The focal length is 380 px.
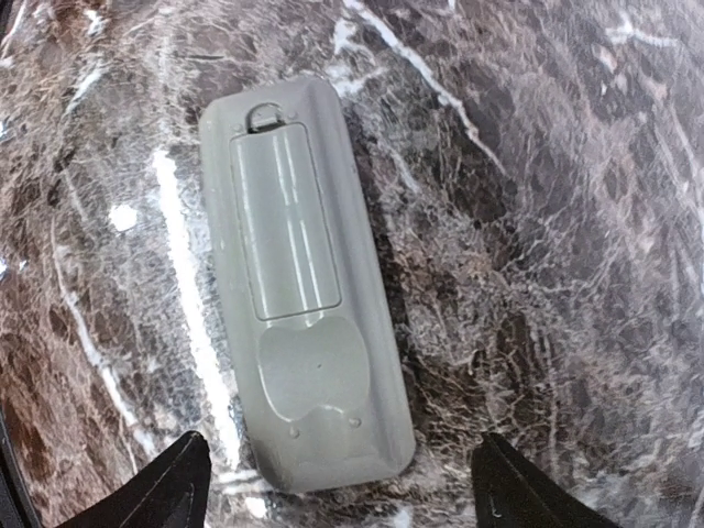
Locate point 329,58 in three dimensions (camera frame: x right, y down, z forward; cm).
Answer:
(-0.5, -8.2, 13.6)

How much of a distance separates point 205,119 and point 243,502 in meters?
0.133

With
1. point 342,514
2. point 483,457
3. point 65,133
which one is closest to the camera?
point 483,457

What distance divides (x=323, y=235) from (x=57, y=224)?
4.70 inches

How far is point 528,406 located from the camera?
11.7cm

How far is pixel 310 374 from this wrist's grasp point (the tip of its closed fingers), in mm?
25

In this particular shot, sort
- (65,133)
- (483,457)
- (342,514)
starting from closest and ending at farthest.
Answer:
(483,457) < (342,514) < (65,133)

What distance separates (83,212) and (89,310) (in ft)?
0.133

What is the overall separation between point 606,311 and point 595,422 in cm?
4.4

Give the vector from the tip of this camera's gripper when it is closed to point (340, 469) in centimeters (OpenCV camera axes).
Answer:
(-0.1, 0.6, 0.3)

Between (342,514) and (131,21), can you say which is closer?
(342,514)

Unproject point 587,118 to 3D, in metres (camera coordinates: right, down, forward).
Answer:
(0.107, -0.064, 0.131)

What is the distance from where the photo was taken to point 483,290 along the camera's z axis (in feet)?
0.404

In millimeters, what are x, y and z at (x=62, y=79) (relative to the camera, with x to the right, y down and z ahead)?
(-143, -95, 140)

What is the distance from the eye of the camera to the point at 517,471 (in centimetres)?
7.0

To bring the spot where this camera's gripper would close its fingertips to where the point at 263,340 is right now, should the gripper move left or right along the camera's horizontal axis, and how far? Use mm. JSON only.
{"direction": "left", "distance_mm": 22}

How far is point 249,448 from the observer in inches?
4.62

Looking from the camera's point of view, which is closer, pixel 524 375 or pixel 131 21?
pixel 524 375

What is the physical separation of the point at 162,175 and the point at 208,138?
0.036 meters

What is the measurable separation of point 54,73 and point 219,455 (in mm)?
201

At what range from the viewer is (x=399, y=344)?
12.1cm

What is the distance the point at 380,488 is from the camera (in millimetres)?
115

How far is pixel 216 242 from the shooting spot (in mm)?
103

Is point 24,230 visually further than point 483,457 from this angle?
Yes

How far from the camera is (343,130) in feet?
0.372

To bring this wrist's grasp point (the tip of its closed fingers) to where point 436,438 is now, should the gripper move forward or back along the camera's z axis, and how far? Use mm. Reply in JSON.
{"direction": "forward", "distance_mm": 23}

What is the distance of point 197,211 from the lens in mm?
128
